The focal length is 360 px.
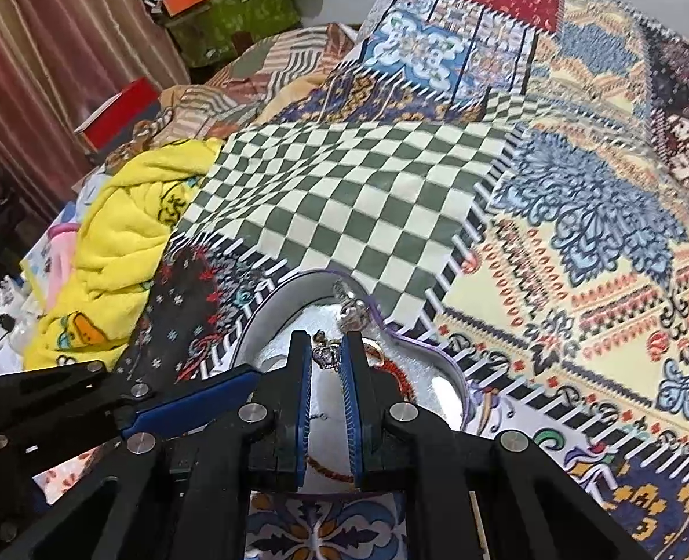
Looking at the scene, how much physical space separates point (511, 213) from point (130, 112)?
112.9 cm

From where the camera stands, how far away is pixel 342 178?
7.80 inches

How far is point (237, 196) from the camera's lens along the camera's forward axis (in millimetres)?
274

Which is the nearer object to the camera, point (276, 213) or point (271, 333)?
point (271, 333)

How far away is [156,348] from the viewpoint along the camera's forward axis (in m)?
0.209

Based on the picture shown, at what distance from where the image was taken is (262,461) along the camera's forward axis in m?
0.068

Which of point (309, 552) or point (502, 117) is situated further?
point (502, 117)

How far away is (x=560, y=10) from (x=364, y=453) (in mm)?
611

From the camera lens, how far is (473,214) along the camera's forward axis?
16.9cm

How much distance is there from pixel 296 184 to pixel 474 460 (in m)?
0.185

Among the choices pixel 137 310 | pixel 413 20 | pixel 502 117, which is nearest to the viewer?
pixel 502 117

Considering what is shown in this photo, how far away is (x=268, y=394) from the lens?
0.291ft

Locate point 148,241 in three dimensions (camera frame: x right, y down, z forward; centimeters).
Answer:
(-22.3, -4.2, 36.3)

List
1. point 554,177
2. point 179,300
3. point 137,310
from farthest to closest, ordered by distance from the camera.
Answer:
point 137,310 > point 179,300 > point 554,177

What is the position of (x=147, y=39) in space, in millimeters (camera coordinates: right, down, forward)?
(-896, -1100, 1187)

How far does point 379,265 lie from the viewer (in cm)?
18.6

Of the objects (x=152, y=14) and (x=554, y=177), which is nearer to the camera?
(x=554, y=177)

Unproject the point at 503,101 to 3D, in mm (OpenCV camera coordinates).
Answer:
(170, -182, 314)

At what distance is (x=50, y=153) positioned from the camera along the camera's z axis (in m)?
1.115

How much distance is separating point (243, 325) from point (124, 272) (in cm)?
24.8

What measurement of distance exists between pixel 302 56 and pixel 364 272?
81.7 cm

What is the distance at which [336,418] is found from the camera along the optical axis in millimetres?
136

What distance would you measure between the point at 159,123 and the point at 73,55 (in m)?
1.028
